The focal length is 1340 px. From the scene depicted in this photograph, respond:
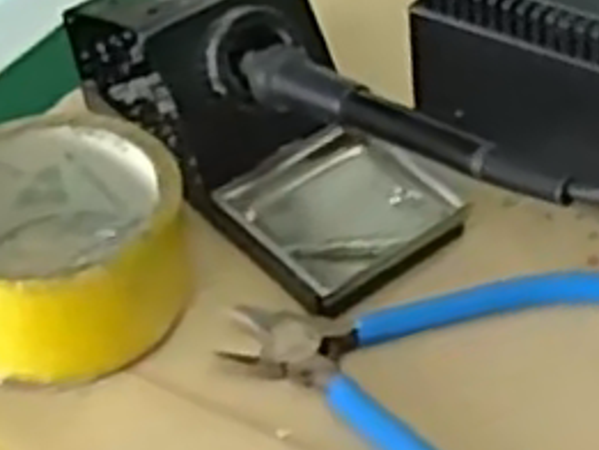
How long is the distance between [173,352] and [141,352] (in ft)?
0.036

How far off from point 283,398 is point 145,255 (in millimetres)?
65

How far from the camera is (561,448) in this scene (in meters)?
0.436

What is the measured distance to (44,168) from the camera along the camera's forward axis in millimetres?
506

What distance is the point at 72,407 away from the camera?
1.492 feet

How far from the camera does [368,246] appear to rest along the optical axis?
485mm

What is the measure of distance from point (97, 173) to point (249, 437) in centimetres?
12.5

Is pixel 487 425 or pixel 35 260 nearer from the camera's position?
pixel 487 425

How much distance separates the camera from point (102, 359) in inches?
17.96

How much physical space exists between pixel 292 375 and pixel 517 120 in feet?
0.438

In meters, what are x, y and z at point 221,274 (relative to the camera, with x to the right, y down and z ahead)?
(-0.028, 0.018, 0.491)

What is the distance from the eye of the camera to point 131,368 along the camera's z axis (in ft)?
1.514

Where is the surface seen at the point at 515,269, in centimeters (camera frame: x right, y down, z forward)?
(8.0, 1.7, 49.3)

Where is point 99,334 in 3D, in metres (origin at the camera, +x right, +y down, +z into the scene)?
(-0.064, 0.035, 0.443)

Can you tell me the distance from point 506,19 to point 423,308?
107 millimetres

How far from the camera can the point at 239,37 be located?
0.487 m

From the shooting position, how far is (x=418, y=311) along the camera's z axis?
46.3 cm

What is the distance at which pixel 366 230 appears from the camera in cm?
49.4
